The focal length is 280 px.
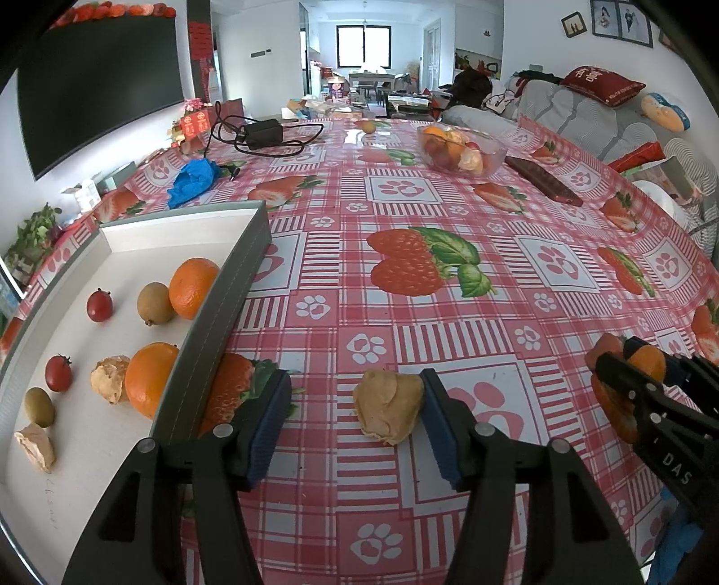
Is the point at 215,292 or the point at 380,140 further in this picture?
the point at 380,140

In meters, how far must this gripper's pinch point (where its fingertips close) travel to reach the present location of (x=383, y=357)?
0.019

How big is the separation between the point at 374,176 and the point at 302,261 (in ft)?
0.562

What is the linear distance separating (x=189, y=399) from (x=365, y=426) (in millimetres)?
76

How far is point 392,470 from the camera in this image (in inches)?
3.86

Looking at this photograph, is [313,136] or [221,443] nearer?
[221,443]

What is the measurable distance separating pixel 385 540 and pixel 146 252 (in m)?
0.280

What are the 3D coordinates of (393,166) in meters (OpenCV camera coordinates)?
(0.053, -0.180, 0.320)

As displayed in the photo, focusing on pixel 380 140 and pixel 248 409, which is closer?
pixel 248 409

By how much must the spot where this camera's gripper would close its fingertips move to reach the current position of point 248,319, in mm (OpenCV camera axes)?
(-60, -27, 23)

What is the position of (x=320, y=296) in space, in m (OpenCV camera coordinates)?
(-0.019, -0.006, 0.164)

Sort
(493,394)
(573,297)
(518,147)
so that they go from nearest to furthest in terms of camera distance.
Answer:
(493,394) → (573,297) → (518,147)

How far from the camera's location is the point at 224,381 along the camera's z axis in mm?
126

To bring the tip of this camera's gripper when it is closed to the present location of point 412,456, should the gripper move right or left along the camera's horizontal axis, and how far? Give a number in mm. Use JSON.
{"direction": "right", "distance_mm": 25}

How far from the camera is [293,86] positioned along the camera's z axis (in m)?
3.352

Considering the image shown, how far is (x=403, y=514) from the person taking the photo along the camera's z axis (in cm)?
8.5

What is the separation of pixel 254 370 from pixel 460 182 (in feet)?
1.000

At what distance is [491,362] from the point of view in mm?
130

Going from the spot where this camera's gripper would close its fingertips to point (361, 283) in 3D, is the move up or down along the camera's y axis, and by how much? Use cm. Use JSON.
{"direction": "up", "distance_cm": 4.9}

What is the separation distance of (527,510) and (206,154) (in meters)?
0.642

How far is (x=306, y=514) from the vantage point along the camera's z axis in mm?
85

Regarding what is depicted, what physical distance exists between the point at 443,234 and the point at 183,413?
8.30 inches

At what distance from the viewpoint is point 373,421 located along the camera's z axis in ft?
0.332

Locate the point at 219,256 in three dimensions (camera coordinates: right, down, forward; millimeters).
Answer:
(-102, -38, 192)

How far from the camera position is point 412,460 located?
10.0cm

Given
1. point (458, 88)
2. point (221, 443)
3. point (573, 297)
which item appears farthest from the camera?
point (458, 88)

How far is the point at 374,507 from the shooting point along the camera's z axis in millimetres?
87
